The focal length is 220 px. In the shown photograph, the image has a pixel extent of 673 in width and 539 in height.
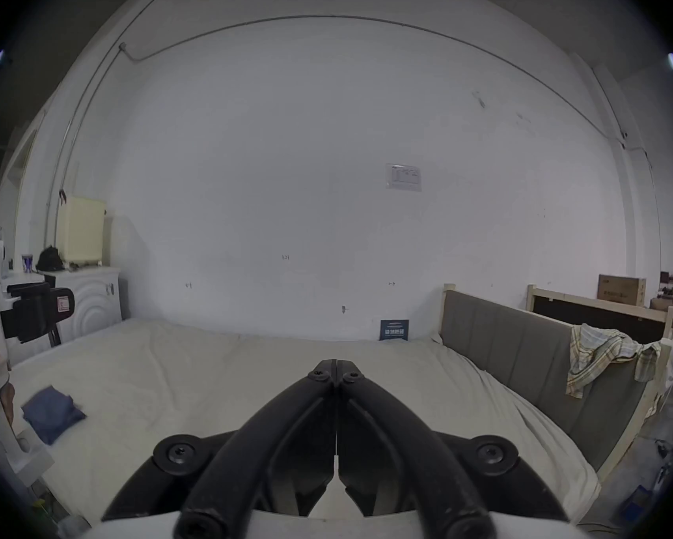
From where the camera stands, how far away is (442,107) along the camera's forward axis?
3.966 feet

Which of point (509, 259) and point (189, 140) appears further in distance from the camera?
point (509, 259)

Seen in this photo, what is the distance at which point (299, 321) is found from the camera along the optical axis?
4.105 ft

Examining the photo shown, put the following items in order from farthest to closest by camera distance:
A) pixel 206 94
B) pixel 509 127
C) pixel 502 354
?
pixel 509 127
pixel 206 94
pixel 502 354

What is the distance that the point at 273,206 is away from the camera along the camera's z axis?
121.7 cm

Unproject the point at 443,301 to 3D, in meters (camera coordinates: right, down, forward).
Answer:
(0.623, 0.187, 1.200)

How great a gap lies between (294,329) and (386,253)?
2.255 feet

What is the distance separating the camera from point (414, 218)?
125.0 cm

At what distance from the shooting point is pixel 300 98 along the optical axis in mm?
1174

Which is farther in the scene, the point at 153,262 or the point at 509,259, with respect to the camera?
the point at 509,259

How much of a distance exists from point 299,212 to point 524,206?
1.658 metres

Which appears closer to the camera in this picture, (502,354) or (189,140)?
(502,354)

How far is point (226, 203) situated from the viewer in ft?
3.950

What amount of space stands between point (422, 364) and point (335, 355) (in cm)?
40.4

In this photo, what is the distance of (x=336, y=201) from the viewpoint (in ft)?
4.031

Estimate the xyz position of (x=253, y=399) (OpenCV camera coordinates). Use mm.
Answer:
(-264, 415, 605)

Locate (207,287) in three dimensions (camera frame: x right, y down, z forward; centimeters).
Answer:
(-78.8, 11.3, 122.4)

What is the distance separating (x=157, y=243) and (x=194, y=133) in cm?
79.5

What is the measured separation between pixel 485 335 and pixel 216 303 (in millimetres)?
1419

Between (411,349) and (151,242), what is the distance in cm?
176.6

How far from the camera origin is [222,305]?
1.230 meters

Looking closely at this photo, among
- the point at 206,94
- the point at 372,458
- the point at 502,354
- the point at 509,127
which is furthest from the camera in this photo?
the point at 509,127

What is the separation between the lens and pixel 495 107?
1214mm
